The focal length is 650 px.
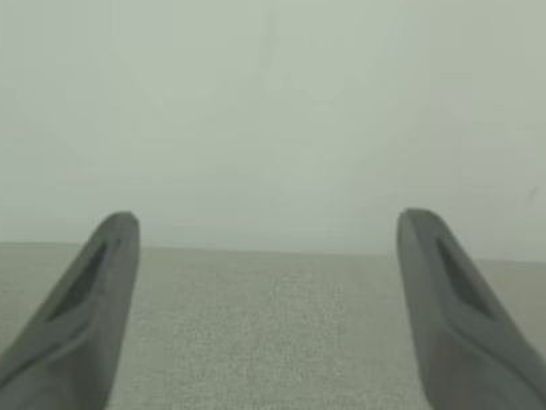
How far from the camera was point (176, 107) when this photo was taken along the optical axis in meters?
0.605

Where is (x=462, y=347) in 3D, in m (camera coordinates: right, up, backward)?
(0.024, -0.018, -0.082)

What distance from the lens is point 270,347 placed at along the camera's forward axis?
36.3cm

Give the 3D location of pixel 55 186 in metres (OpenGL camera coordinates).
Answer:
(-0.212, 0.018, -0.628)

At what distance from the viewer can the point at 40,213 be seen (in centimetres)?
63.7

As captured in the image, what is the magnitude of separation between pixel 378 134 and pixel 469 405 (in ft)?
1.810

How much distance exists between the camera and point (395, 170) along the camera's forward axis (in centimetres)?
63.1

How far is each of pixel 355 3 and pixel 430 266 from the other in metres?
0.520

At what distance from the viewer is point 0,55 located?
585mm

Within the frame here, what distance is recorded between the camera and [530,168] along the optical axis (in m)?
0.634

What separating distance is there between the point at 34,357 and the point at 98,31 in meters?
0.547

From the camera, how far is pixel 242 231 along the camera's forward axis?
0.649 meters

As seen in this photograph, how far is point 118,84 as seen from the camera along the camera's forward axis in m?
0.596

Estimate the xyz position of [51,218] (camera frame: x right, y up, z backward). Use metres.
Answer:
(-0.220, -0.014, -0.640)

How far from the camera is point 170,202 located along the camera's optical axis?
637 mm

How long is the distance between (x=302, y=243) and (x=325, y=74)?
0.563 feet

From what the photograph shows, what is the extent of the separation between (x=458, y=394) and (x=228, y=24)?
0.536 m

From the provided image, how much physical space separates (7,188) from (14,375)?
60.0 centimetres
